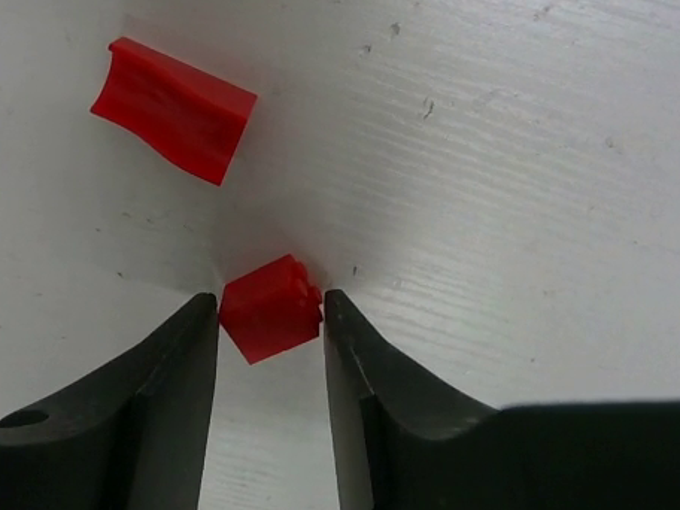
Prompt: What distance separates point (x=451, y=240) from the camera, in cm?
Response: Roughly 14.7 cm.

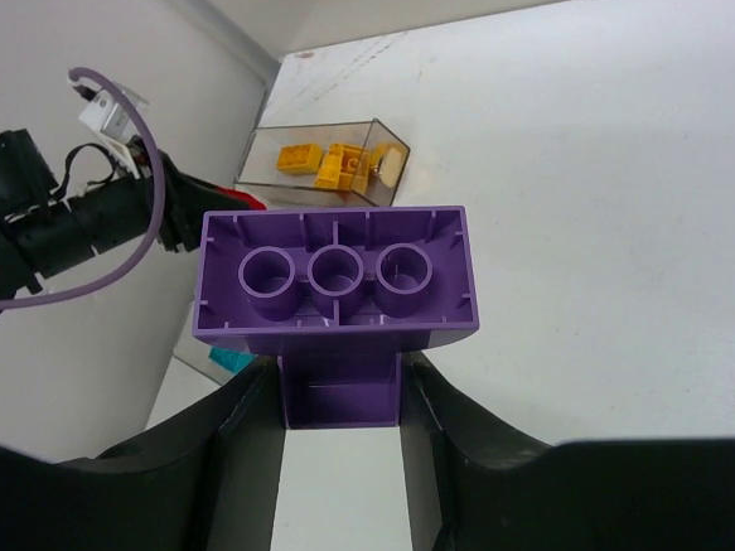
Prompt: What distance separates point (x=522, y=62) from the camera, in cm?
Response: Roughly 49.3 cm.

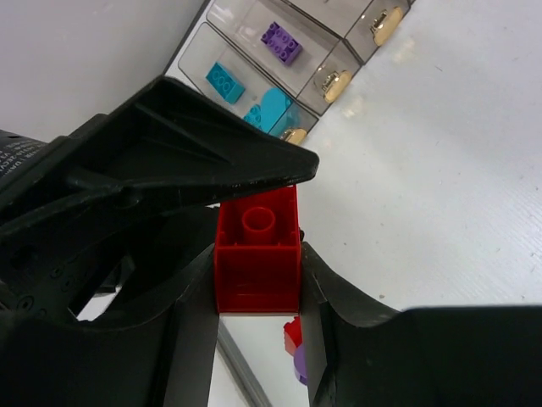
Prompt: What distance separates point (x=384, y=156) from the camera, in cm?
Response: Roughly 38.0 cm.

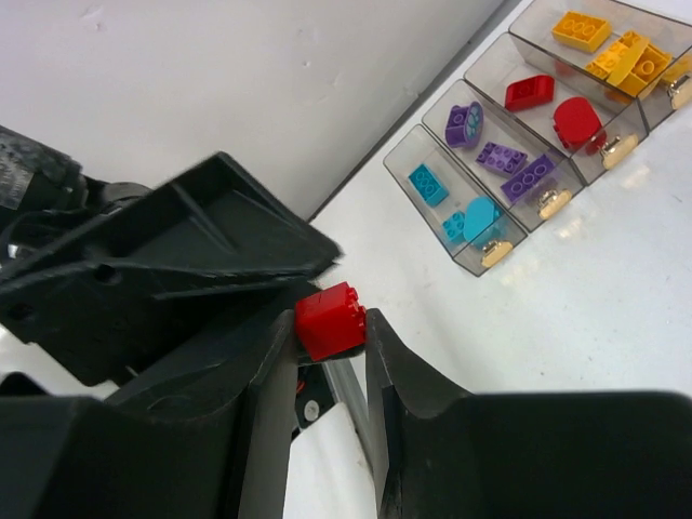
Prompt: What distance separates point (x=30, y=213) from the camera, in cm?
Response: Roughly 20.9 cm.

